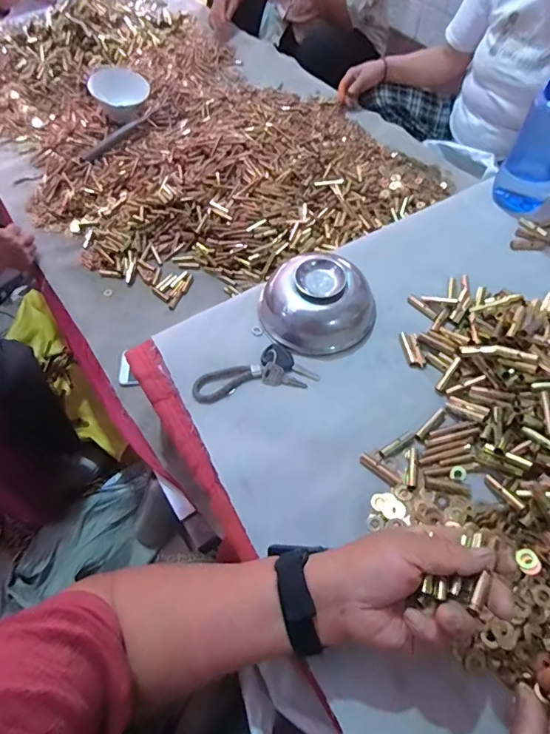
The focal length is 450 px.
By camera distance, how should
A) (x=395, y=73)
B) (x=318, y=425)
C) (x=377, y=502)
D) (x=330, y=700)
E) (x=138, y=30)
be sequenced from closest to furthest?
(x=330, y=700)
(x=377, y=502)
(x=318, y=425)
(x=395, y=73)
(x=138, y=30)

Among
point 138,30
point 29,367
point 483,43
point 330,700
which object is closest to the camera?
point 330,700

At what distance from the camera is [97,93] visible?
1.137m

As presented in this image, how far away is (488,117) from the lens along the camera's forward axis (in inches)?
44.90

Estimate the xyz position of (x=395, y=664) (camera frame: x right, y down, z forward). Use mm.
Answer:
(99, 243, 369)

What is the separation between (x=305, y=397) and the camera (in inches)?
19.88

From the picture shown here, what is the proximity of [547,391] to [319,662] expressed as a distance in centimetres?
32.8

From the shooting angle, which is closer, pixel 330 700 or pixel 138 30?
pixel 330 700

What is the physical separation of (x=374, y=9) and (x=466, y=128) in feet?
2.150

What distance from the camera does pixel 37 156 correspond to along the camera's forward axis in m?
1.124

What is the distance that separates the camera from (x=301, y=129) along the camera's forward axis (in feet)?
3.600

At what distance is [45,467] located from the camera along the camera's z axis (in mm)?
1013

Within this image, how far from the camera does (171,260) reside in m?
0.912

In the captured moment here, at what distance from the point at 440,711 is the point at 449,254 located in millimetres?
502

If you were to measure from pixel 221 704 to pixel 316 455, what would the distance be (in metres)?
0.238

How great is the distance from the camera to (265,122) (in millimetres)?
1094

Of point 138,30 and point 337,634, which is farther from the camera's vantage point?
point 138,30

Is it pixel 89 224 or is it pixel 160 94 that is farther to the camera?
pixel 160 94

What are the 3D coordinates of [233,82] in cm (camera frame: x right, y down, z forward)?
(-11.8, -82.0, 130.2)

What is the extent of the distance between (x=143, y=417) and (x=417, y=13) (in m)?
1.984

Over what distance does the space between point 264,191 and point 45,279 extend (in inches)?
18.61

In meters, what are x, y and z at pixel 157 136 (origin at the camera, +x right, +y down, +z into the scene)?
(-0.297, -0.580, 1.136)

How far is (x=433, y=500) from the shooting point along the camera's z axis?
438mm
